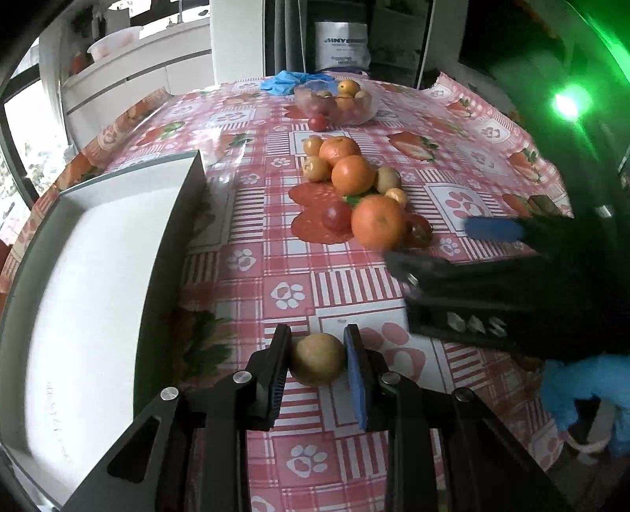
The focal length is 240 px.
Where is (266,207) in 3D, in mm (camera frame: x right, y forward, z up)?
(-41, 186, 50)

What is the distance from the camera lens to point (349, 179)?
0.589ft

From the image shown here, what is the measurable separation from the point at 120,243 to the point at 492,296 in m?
0.25

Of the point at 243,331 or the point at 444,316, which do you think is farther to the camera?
the point at 243,331

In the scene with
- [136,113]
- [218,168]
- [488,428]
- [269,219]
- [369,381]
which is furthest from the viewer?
[136,113]

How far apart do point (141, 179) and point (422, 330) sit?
261mm

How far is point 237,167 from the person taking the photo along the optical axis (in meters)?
0.22

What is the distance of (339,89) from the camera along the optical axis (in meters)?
0.29

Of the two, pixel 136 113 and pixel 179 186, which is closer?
pixel 179 186

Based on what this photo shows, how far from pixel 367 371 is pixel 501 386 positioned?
0.362ft

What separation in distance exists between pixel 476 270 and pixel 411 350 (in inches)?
2.52

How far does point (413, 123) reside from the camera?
0.33 m

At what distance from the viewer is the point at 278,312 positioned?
13.7cm

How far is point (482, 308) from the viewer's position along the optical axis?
7.0 centimetres

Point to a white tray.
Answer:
(90,299)

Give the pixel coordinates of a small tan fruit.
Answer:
(317, 359)

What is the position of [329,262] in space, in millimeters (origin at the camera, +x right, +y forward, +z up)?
(8, 159, 4)

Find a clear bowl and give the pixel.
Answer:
[368, 110]

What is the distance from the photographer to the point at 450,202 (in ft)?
0.68

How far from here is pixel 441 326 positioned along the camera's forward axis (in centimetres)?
8.6
